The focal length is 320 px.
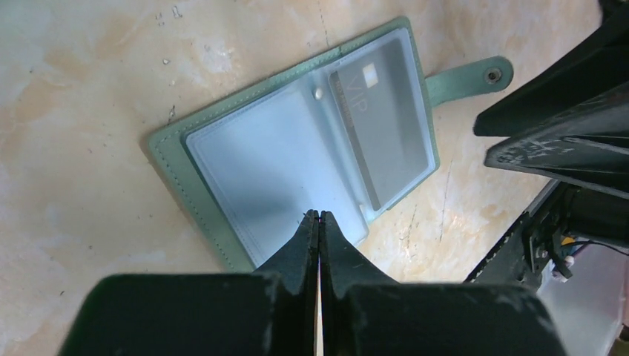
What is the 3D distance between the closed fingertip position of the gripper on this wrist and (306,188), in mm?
21

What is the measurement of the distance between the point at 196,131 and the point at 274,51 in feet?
0.170

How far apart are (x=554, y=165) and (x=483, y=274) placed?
0.177m

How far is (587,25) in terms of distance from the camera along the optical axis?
0.353 meters

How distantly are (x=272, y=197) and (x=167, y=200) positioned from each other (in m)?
0.046

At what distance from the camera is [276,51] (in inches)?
5.79

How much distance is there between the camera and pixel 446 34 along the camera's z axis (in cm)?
21.5

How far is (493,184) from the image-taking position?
288mm

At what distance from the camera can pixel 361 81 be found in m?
0.172

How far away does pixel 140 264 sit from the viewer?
0.129m

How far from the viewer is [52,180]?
0.108 metres

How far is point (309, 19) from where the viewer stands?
0.154m

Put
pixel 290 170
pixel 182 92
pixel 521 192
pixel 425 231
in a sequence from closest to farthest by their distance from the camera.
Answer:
pixel 182 92
pixel 290 170
pixel 425 231
pixel 521 192

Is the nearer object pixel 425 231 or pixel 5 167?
pixel 5 167

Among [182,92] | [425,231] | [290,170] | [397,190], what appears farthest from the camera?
[425,231]

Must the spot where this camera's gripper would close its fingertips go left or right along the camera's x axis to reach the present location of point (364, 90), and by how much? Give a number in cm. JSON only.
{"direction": "right", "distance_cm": 2.4}

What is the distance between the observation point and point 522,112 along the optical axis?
17.9cm

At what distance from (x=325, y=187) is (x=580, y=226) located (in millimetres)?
356

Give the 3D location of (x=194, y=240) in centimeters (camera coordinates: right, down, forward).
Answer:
(-5.5, 2.8, 14.0)

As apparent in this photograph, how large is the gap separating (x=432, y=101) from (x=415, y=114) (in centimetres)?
2.5

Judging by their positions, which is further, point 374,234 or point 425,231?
point 425,231

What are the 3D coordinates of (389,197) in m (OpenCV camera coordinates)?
(0.044, 0.012, 0.200)

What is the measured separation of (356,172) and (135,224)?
0.361ft

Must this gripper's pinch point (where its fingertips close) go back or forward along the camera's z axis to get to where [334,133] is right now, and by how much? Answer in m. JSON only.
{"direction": "forward", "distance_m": 0.018}

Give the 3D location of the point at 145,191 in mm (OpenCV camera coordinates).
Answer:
(-69, 5, 126)

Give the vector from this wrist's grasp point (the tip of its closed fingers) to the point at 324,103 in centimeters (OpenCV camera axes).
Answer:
(0.2, -5.7, 1.2)
